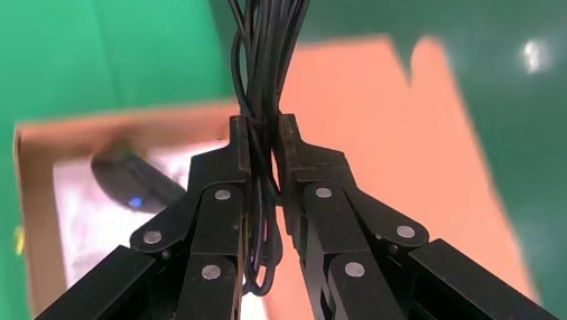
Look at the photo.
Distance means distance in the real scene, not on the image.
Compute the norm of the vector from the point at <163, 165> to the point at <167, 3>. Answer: 16.3 cm
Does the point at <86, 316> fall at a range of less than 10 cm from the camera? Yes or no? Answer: yes
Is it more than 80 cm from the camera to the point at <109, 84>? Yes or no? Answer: no
